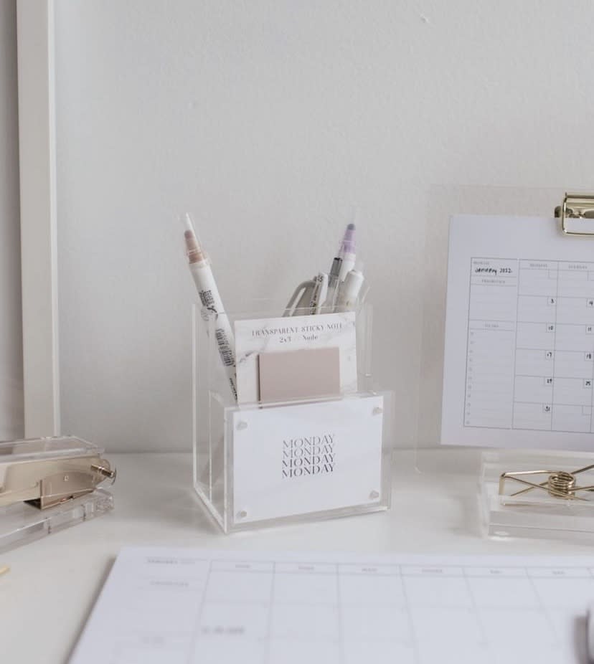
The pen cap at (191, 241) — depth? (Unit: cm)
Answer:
76.4
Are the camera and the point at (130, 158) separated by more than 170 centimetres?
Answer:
nope
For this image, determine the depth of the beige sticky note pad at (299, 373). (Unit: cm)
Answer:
75.4
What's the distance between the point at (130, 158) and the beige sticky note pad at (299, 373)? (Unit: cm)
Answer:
20.5
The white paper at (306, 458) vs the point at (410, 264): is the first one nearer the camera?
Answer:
yep
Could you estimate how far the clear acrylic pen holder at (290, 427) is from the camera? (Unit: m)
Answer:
0.737
